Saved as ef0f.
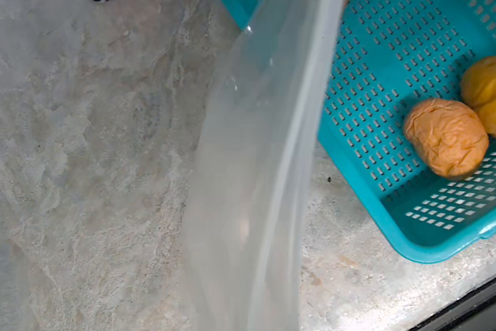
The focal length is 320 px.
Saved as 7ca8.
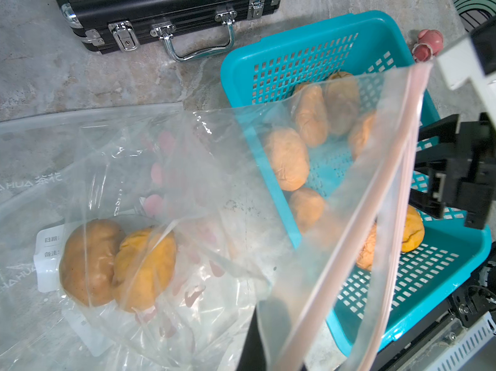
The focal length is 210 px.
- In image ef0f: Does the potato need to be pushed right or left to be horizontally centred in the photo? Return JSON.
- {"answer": "left"}
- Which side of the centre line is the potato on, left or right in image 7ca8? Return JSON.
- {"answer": "left"}
